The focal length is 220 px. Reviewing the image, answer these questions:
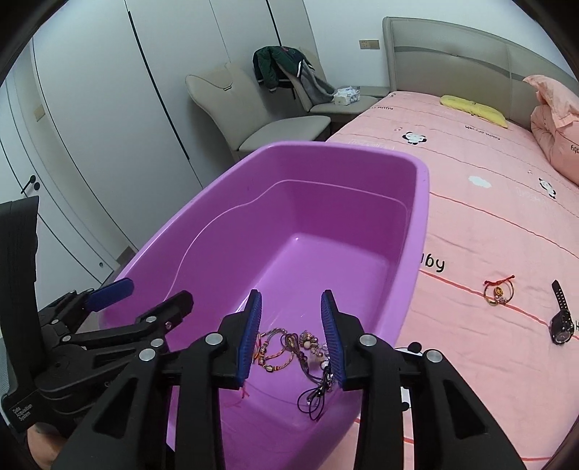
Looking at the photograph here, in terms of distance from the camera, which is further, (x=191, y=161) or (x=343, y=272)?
(x=191, y=161)

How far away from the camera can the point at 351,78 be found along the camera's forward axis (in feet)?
4.916

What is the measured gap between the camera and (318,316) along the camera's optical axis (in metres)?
0.319

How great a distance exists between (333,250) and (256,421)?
0.305m

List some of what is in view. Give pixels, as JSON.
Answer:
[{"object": "red-string bracelet", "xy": [498, 289]}, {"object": "pink bedsheet", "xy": [489, 217]}, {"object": "black watch", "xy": [562, 324]}]

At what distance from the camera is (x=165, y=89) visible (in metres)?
0.755

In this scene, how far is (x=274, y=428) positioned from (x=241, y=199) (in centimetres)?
32.4

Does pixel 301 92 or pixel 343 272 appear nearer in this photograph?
pixel 343 272

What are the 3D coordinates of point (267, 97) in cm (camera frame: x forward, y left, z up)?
(126.1, 15.9, 101.5)

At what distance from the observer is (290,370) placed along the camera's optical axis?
272 mm

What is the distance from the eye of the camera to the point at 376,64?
1.267 metres

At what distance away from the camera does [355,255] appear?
1.237 ft

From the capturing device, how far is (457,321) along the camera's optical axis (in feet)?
0.820

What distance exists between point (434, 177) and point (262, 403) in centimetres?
62.6

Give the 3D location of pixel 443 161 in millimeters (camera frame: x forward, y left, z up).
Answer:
(527, -468, 260)

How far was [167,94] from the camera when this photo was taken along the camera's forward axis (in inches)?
30.67

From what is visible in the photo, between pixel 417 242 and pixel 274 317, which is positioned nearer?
pixel 417 242

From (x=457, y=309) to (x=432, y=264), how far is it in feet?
0.305
